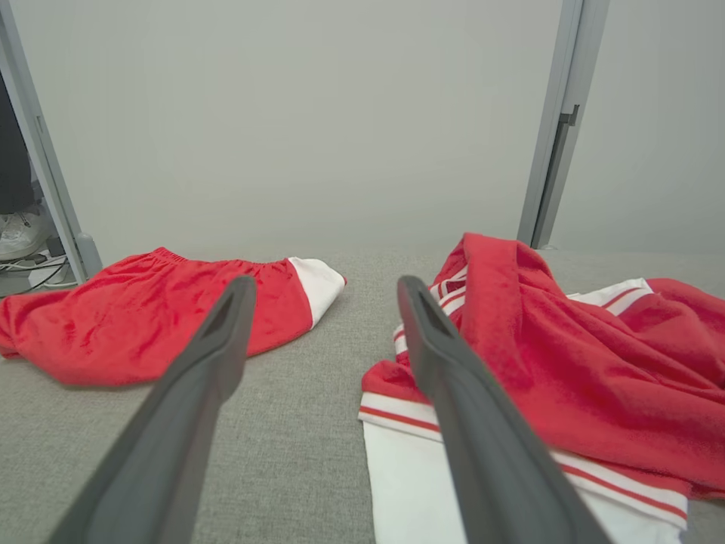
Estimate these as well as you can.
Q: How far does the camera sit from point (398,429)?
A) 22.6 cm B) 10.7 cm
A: A) 22.6 cm
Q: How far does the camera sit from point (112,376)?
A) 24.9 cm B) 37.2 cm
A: A) 24.9 cm
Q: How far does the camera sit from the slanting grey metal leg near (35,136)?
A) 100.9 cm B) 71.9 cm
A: B) 71.9 cm
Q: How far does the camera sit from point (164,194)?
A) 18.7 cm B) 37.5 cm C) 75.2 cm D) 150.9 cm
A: C) 75.2 cm
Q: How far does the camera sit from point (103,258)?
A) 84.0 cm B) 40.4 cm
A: A) 84.0 cm
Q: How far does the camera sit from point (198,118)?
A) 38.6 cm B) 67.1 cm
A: B) 67.1 cm
